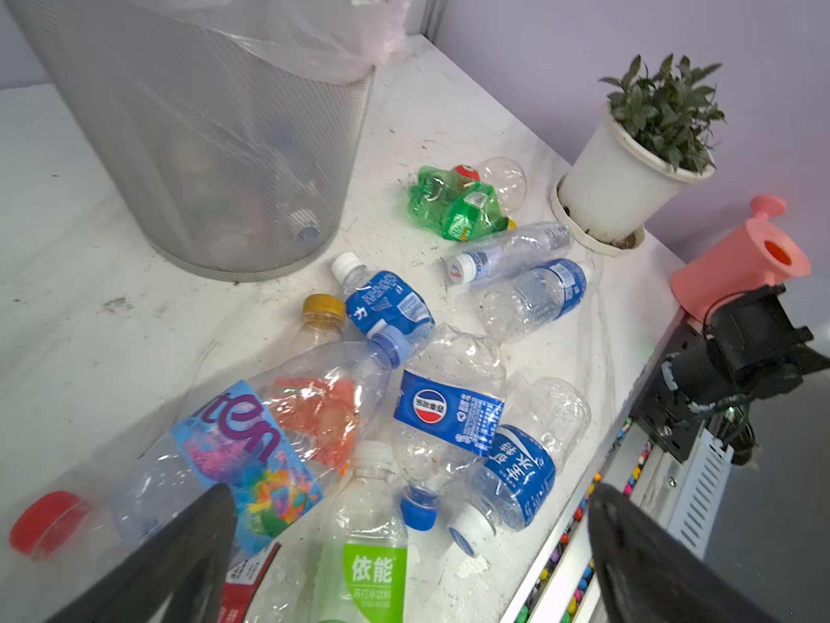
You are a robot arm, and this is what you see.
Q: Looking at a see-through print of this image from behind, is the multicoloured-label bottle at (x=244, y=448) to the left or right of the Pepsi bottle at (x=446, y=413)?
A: right
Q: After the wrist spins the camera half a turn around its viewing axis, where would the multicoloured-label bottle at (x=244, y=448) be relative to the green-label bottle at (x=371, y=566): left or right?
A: right
